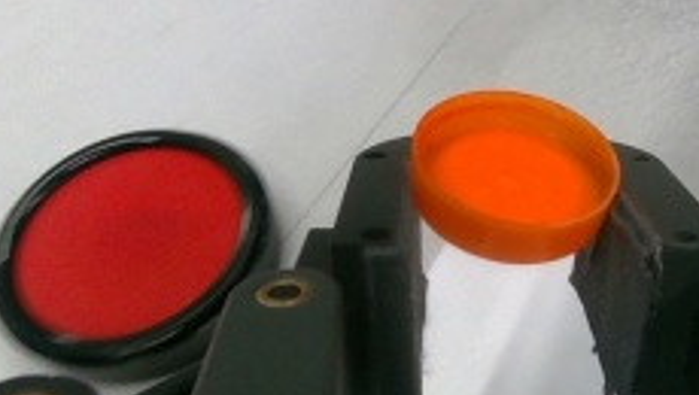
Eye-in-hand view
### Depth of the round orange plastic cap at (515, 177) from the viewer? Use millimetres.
Its depth is about 79 millimetres.

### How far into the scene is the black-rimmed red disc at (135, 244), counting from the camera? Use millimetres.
It's 172 millimetres away.

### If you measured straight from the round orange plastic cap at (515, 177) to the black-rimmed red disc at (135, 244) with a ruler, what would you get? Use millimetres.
I get 118 millimetres.

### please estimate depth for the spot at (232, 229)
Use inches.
That's 6.7 inches.

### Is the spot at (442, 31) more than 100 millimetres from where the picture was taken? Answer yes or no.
Yes

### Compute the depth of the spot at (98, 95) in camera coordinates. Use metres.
0.225 metres from the camera.

